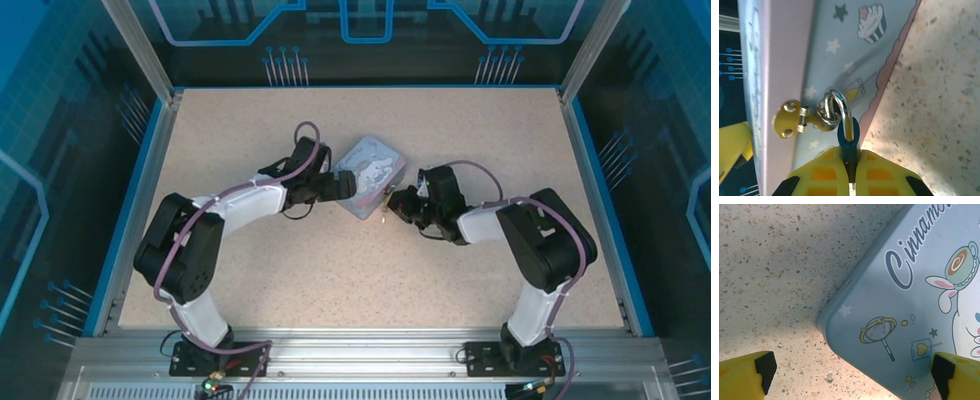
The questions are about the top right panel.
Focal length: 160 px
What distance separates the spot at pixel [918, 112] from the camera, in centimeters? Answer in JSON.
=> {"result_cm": 9.1}
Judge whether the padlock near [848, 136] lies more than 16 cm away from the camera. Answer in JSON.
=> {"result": false}
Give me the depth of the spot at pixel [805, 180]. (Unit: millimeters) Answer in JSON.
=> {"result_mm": 61}
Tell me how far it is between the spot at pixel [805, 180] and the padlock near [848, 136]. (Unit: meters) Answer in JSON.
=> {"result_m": 0.026}
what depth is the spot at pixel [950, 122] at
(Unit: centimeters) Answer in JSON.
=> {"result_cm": 7.7}
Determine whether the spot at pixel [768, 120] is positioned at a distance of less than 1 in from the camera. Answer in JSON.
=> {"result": false}
